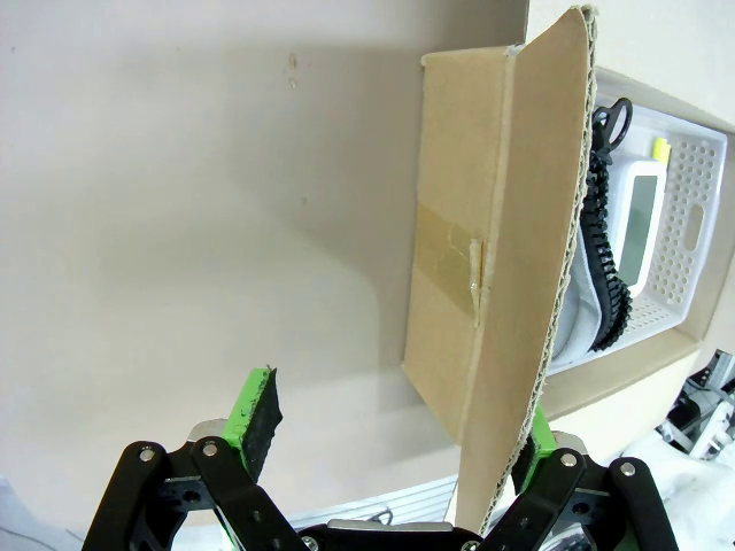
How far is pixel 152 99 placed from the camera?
18.1cm

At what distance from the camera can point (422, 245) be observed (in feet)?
0.82

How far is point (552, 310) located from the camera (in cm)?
10.2

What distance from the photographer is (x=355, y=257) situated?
10.34 inches

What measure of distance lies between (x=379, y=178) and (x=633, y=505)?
0.723ft

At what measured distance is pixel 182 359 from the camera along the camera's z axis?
24.0cm

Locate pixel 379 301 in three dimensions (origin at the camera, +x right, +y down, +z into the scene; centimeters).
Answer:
(0.2, 0.3, 28.2)

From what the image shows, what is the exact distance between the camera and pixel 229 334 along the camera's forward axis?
24.7 cm

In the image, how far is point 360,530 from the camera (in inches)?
3.07

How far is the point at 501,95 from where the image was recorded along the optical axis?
14.2 centimetres

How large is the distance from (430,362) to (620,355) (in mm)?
203

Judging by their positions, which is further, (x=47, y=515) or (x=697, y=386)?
(x=697, y=386)

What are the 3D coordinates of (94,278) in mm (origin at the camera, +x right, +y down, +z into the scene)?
(-162, -11, 201)

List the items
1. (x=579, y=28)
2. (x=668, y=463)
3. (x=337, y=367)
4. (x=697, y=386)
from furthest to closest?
(x=697, y=386) → (x=668, y=463) → (x=337, y=367) → (x=579, y=28)

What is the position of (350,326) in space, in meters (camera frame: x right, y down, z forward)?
(-0.017, 0.020, 0.280)

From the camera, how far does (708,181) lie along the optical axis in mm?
291

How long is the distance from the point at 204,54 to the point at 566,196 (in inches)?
7.71

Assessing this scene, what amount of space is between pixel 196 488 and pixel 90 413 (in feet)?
0.66

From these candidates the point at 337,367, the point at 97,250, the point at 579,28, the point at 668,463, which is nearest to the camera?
the point at 579,28

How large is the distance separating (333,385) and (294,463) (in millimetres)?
76

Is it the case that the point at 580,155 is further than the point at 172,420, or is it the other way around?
the point at 172,420

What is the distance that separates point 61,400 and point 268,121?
0.22 m

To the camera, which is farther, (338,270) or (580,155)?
(338,270)
